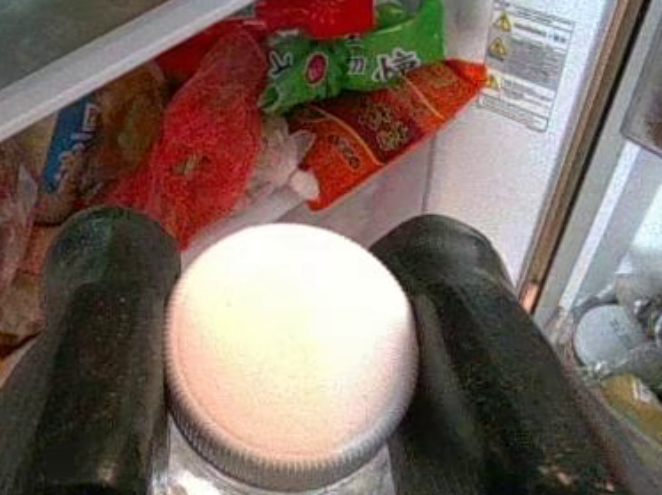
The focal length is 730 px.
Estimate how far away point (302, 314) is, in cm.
7.8
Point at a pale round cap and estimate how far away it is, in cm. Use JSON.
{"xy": [290, 332], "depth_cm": 7.7}
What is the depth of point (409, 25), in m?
0.58
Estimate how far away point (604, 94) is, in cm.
61.0
